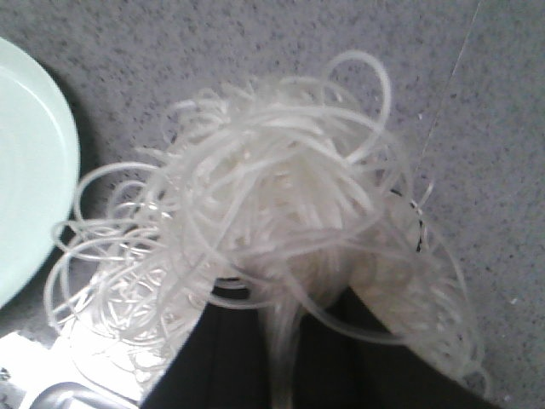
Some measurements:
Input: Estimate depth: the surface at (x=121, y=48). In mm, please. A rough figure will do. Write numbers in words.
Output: Two hundred seventy-one millimetres.
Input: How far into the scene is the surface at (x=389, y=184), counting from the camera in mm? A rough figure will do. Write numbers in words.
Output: Two hundred forty-six millimetres.
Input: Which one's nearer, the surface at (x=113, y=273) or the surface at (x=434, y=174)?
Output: The surface at (x=113, y=273).
